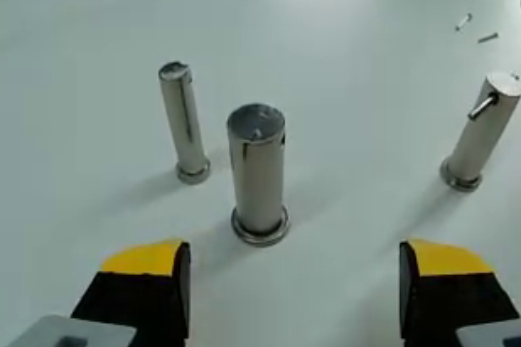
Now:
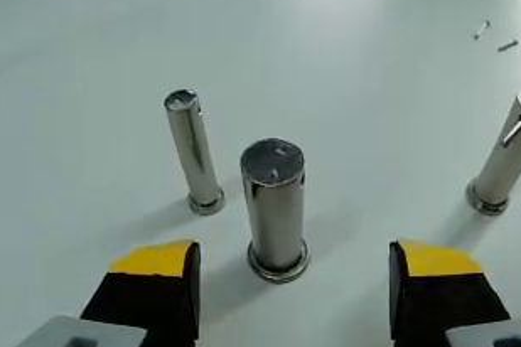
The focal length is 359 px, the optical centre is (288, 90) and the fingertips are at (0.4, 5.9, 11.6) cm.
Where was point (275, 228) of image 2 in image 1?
[257, 192]
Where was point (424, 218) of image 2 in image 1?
[399, 192]
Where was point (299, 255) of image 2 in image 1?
[279, 220]
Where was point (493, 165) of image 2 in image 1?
[464, 143]
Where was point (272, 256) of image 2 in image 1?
[254, 221]
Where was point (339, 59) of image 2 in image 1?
[325, 45]
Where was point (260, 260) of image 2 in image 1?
[243, 224]
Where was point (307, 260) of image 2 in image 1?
[288, 225]
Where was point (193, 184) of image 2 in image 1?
[181, 154]
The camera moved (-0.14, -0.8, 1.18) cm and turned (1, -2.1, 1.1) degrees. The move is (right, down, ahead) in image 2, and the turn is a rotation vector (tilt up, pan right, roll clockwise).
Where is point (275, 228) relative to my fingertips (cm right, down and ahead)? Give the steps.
In image 1: (257, 192)
Lens distortion: too large to triangulate
Estimated depth ≈ 11.4 cm
Right of the camera ≈ -0.4 cm
Down from the camera ≈ 4.6 cm
From the fingertips = (right, down, depth) − fingertips = (-0.4, 4.6, 11.4) − (0.4, 5.9, 11.6) = (-0.8, -1.3, -0.2) cm
Would the fingertips close on that exact spot? maybe
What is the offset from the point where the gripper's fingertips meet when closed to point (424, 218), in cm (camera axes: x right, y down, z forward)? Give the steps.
In image 1: (399, 192)
Lens distortion: too large to triangulate
Estimated depth ≈ 15.7 cm
Right of the camera ≈ 6.6 cm
Down from the camera ≈ 6.2 cm
From the fingertips = (right, down, depth) − fingertips = (6.6, 6.2, 15.7) − (0.4, 5.9, 11.6) = (6.2, 0.3, 4.1) cm
Would the fingertips close on that exact spot? no
